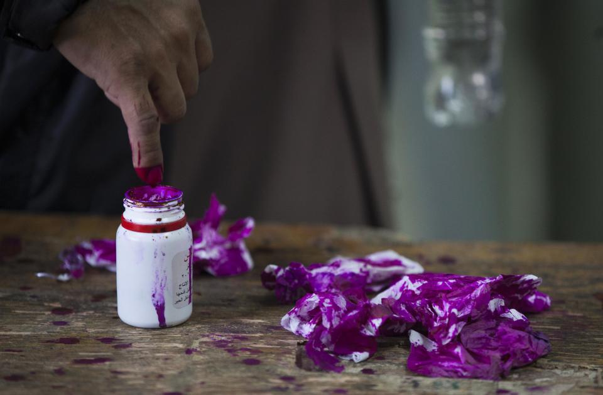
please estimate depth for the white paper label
~63 centimetres
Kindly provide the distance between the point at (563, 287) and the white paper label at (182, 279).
~26 centimetres
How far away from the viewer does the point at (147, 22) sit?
~64 centimetres
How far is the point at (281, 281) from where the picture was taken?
~68 centimetres
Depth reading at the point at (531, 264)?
~76 centimetres
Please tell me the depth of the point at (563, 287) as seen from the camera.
~72 centimetres
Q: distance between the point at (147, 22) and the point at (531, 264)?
~32 centimetres
